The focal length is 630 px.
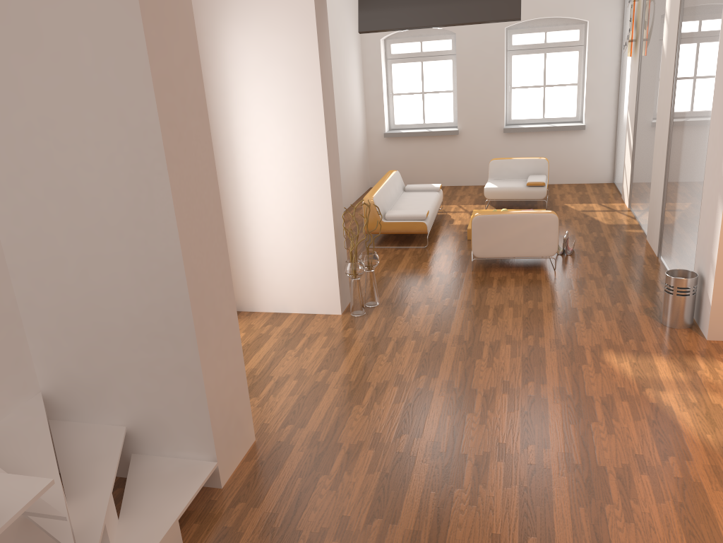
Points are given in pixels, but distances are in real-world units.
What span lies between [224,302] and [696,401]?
3.20 m

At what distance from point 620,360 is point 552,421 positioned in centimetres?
106

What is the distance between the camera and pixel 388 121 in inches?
457

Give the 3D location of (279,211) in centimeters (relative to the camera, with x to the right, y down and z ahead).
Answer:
(-76, -57, 587)

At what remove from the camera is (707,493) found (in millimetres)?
3391

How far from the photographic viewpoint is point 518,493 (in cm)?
350

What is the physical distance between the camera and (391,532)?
3281 millimetres

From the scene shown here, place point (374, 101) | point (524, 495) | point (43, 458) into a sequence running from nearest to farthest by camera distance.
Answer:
point (43, 458)
point (524, 495)
point (374, 101)

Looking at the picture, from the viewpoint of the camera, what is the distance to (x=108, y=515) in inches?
120

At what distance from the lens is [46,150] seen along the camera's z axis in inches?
127

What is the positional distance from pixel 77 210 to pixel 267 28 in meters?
2.76

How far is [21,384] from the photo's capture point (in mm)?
3662

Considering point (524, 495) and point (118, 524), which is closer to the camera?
point (118, 524)

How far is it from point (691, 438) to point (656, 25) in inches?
215

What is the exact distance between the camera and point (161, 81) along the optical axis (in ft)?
9.94

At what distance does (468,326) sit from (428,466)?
2.05 meters

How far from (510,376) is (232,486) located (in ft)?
7.20

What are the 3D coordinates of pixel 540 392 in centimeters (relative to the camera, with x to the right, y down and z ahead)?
(128, 87, 448)

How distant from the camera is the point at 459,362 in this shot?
4997 millimetres

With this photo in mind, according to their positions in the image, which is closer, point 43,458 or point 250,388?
point 43,458

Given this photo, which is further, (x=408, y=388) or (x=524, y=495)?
(x=408, y=388)

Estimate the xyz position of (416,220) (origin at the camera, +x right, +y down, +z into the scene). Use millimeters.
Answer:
(688, -635, 7871)

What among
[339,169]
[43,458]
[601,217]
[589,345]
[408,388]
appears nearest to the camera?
[43,458]
